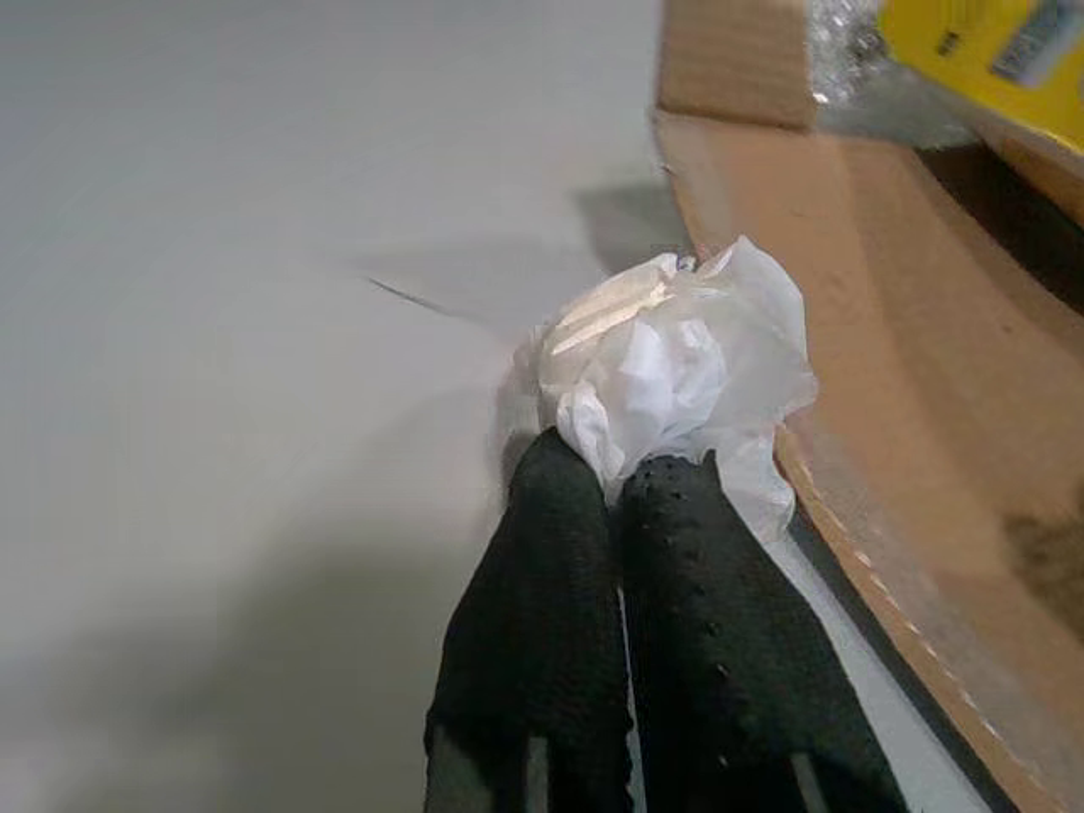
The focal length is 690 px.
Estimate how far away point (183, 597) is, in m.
0.113
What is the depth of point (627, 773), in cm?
5.5
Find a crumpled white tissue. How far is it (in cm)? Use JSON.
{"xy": [678, 363], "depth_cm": 9.2}
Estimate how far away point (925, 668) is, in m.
0.100
